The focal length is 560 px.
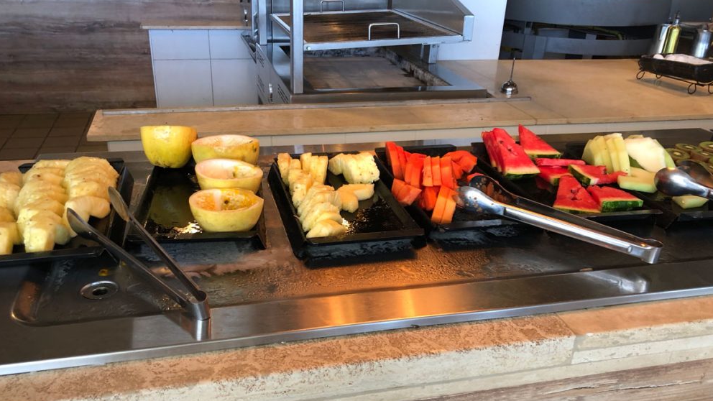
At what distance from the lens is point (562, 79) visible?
249cm

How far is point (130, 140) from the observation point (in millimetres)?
1639

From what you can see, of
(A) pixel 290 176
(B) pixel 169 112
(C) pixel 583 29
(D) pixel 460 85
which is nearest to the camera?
(A) pixel 290 176

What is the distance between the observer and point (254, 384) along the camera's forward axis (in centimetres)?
63

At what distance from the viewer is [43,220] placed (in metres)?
0.74

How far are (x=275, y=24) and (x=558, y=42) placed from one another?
1.71m

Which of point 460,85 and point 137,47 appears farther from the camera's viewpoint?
point 137,47

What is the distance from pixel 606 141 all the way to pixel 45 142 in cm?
356

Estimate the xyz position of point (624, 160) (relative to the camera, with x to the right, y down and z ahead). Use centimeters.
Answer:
(52, -8, 109)

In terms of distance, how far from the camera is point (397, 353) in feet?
2.20

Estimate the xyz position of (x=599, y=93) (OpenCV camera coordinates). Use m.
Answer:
(0.98, -0.43, 2.28)

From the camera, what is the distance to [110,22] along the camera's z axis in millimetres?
4019

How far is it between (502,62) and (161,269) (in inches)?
92.8

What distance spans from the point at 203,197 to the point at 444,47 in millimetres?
2137

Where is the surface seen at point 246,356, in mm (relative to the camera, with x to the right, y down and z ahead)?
(-129, 182, 655)

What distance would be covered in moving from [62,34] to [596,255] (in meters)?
4.17

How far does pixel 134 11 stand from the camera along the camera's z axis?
13.2 ft

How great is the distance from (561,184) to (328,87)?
1323mm

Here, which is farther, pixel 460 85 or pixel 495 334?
pixel 460 85

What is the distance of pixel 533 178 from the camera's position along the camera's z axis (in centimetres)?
108

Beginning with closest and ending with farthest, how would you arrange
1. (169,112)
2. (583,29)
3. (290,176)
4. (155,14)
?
1. (290,176)
2. (169,112)
3. (583,29)
4. (155,14)

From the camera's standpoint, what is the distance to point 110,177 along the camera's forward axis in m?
0.93

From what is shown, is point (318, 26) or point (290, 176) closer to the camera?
point (290, 176)
